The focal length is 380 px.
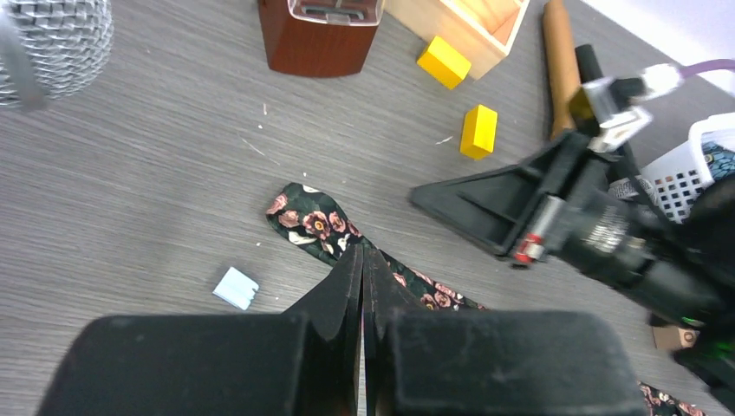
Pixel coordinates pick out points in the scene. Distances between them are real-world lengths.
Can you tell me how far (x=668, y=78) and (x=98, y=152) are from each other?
0.400 metres

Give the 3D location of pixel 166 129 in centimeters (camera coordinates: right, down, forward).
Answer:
(-15.8, -6.2, 29.3)

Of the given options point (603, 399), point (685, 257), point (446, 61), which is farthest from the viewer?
point (446, 61)

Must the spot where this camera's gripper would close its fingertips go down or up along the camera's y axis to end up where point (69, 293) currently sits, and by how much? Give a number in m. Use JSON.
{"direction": "down", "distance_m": 0.038}

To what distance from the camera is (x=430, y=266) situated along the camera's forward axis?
1.175 feet

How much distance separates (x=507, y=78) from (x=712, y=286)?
1.029 ft

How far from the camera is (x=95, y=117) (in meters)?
0.275

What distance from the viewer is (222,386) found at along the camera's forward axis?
1.17 inches

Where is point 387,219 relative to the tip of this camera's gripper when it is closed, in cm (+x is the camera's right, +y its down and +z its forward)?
(2.2, -0.8, 20.2)

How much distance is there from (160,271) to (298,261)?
0.101 metres

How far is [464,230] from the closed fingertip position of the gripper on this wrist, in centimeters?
14.0

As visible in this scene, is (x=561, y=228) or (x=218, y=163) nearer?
(x=561, y=228)

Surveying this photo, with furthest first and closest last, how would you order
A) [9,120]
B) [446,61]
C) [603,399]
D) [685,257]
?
[446,61] → [9,120] → [685,257] → [603,399]

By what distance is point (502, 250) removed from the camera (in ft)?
0.825

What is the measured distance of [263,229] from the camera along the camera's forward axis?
30.5 centimetres

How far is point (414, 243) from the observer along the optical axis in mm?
357

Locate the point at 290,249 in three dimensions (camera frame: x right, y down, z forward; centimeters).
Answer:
(-6.3, 3.3, 31.0)

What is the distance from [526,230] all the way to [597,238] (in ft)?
0.147

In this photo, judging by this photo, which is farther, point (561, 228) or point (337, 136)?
point (337, 136)

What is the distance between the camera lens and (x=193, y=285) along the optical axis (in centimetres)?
27.6

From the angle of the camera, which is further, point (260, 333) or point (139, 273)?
point (139, 273)

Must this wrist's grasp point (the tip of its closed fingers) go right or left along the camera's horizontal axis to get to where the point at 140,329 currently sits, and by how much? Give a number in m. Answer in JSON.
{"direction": "left", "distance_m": 0.017}

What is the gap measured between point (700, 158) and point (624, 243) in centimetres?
26.6

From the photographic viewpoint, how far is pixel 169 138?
0.958 ft

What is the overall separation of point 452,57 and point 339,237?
0.777ft

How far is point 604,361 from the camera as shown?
31 mm

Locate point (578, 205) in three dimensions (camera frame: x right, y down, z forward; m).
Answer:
(0.134, -0.002, 0.236)
